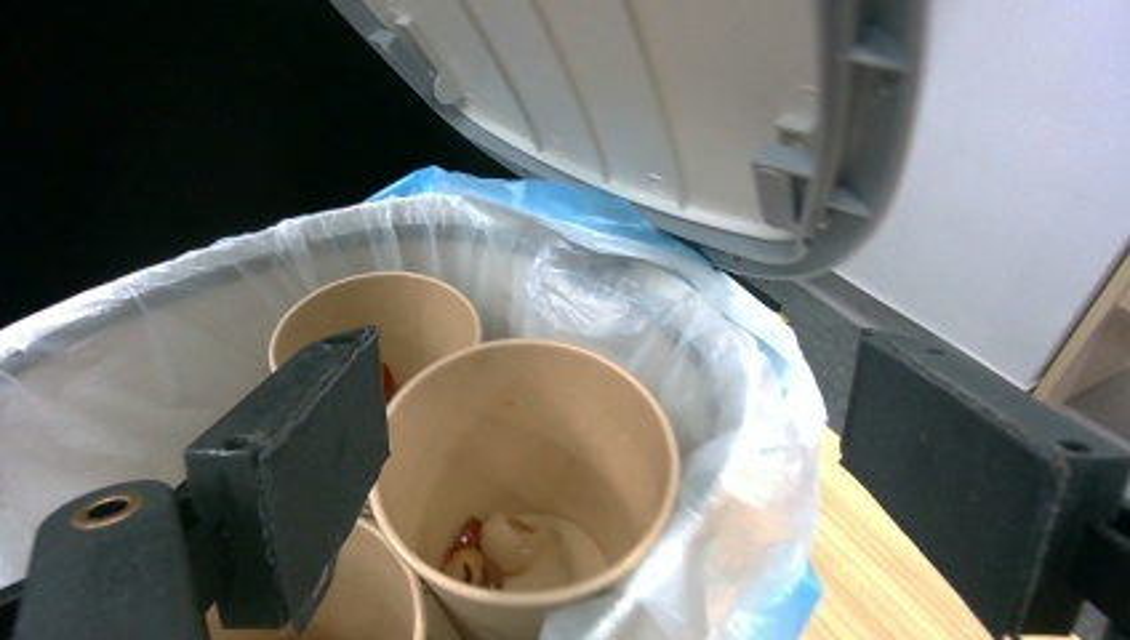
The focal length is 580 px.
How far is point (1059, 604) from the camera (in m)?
0.064
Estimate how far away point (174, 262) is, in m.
0.197
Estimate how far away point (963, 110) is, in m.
1.253
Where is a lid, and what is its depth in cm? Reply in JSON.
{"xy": [723, 108], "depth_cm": 13.2}
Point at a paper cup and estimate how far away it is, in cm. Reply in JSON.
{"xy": [422, 313], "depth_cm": 24.0}
